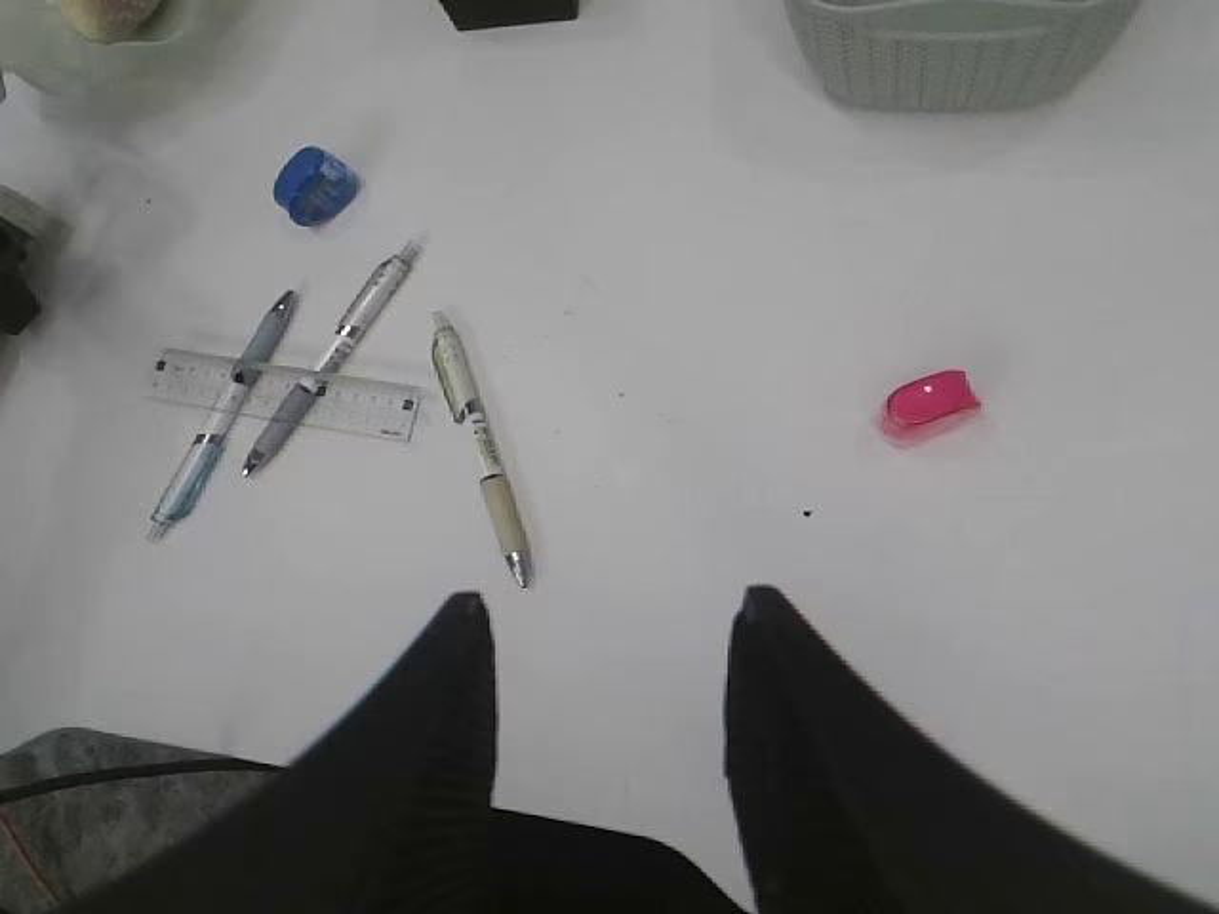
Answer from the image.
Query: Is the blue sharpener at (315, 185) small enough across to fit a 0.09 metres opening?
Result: Yes
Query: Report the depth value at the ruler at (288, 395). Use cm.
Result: Around 48.6 centimetres
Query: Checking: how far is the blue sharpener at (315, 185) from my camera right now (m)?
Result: Around 0.490 metres
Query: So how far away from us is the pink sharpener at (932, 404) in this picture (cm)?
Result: Around 37.8 centimetres
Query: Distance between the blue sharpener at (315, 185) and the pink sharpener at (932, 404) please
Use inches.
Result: Around 12.9 inches
